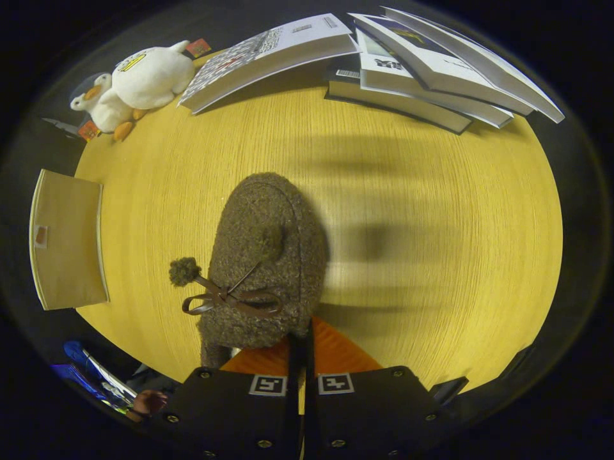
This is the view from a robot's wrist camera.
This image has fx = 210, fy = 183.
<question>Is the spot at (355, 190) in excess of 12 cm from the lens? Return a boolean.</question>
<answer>True</answer>
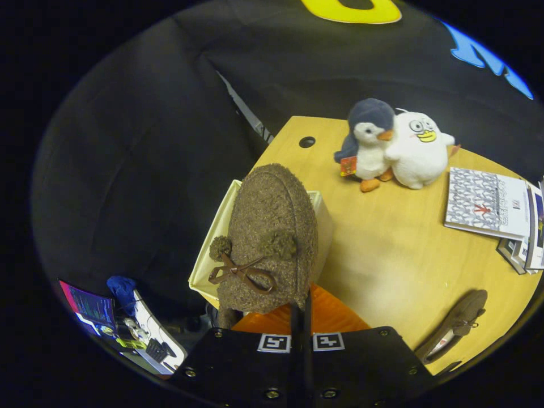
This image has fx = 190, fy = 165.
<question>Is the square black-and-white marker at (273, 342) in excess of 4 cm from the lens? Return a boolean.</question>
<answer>True</answer>
